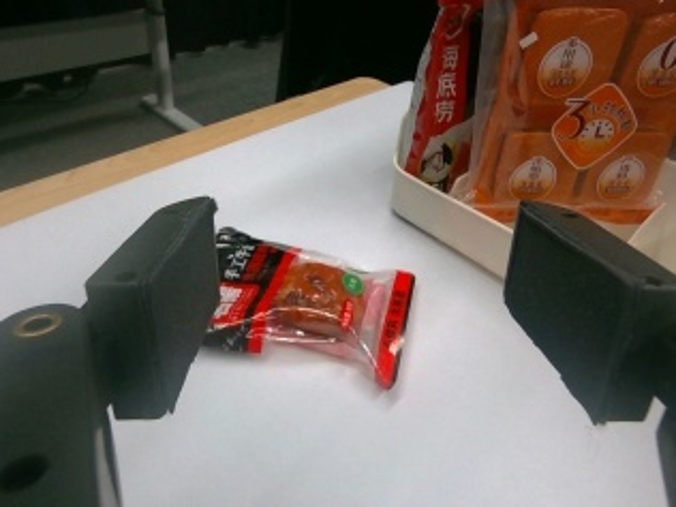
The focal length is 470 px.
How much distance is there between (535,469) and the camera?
0.260 meters

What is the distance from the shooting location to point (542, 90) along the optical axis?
30.9 centimetres

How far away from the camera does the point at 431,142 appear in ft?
1.229

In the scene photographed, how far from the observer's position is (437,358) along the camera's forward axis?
1.018 ft

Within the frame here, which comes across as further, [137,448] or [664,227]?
[664,227]

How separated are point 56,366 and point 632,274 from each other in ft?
0.283

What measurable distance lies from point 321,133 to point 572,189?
0.920 feet

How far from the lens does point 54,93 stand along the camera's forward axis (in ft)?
6.294

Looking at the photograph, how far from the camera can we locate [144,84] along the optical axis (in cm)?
208.5

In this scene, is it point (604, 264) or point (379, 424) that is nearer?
point (604, 264)

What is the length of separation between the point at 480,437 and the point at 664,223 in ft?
0.845

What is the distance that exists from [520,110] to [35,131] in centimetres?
187.3

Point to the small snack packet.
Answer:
(313, 302)

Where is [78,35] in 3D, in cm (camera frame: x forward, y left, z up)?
(151.8, 86.3, 72.4)

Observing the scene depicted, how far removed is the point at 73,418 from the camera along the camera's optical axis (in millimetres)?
53

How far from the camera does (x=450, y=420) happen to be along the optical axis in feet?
0.906

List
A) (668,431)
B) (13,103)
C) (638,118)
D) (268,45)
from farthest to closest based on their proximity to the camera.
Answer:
1. (268,45)
2. (13,103)
3. (638,118)
4. (668,431)

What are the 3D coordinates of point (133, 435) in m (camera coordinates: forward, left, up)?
(0.245, 0.109, -0.097)
